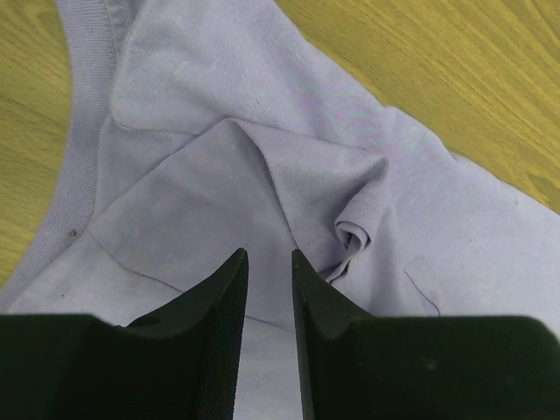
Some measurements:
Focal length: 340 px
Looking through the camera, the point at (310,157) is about 0.172 metres away.
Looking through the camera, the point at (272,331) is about 0.201 metres away.
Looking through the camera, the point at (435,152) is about 0.202 metres away.
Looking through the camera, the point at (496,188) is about 0.220 metres away.
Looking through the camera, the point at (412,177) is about 0.203 metres away.
